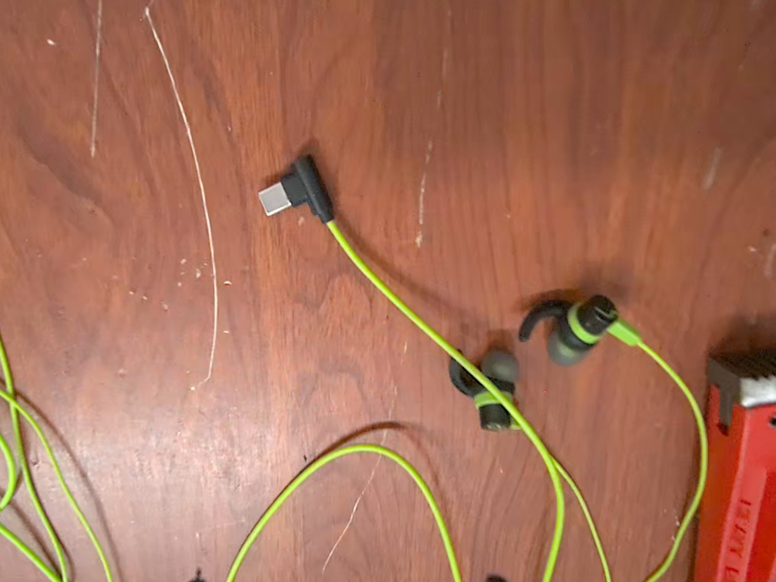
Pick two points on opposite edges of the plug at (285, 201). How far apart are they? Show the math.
True size ≈ 2.0 cm
Edges: (265, 211), (323, 185)
Size in pixels = √((323 − 265)² + (211 − 185)²) = 64 px
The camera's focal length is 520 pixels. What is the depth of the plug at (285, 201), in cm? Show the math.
Distance = focal length × true size / size in pixels = 520 × 2.0 / 64 = 16.2 cm
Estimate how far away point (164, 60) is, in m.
0.158
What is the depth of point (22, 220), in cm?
17.3
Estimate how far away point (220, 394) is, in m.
0.188
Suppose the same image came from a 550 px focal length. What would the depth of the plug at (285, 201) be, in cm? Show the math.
Distance = focal length × true size / size in pixels = 550 × 2.0 / 64 = 17.2 cm
